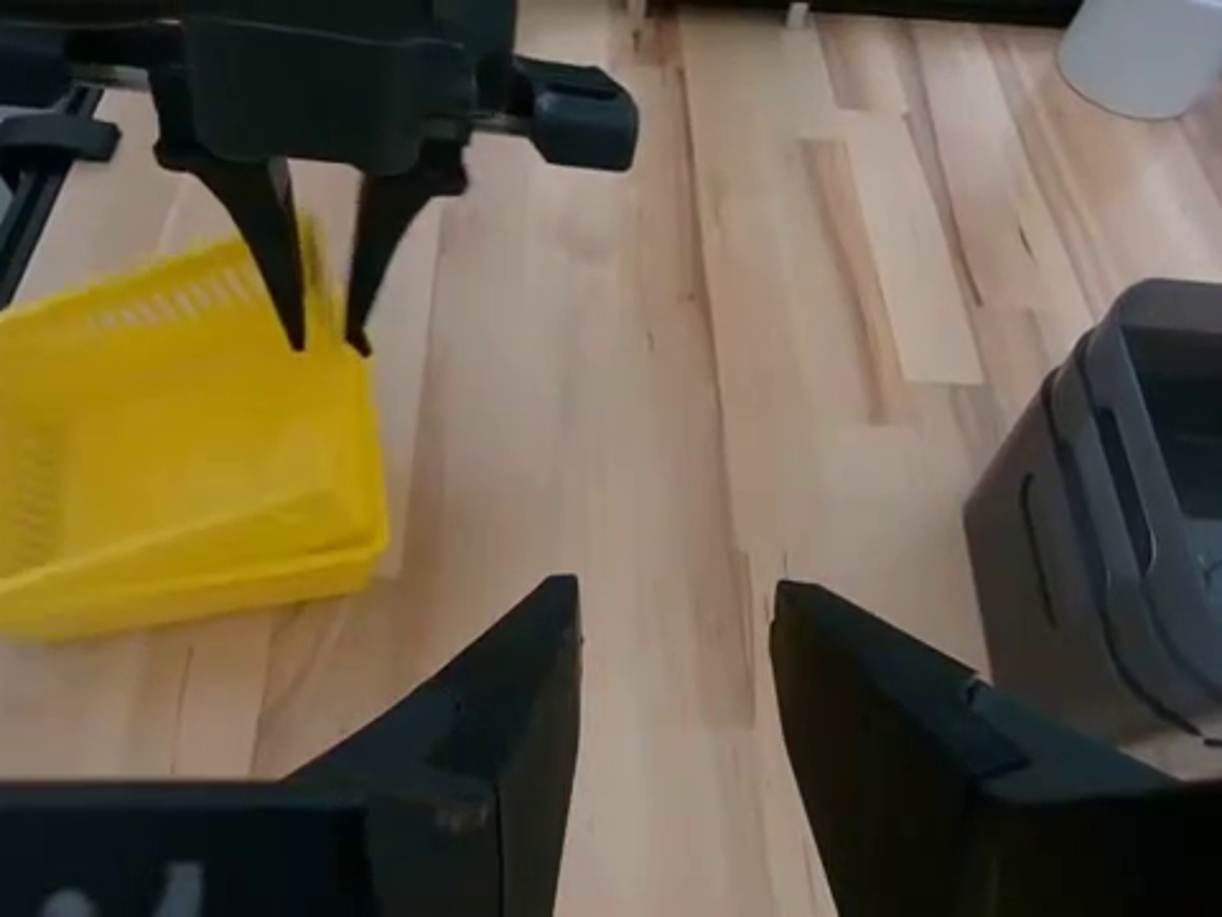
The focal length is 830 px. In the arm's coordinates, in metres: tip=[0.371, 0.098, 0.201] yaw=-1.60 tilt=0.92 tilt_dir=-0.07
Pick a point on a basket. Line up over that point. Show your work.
Basket: pixel (141, 467)
Spot straight below the gripper: (602, 836)
Error right in the image: about -0.188 m
Error up in the image: about 0.130 m
Image right, in the arm's axes = (cos(yaw), sin(yaw)) = (cos(-1.60), sin(-1.60)) = (-0.029, -1.000)
Image up, in the arm's axes = (-sin(yaw), cos(yaw)) = (1.000, -0.029)
Move = error right * image right + error up * image up = -0.188 * (-0.029, -1.000) + 0.130 * (1.000, -0.029) = (0.135, 0.184) m
Target = tip + move = (0.371, 0.098) + (0.135, 0.184) = (0.506, 0.282) m
Distance to move = sqrt(0.135^2 + 0.184^2) = 0.228 m
Lined up already (within 0.02 m)? 0.228 >= 0.02, so no
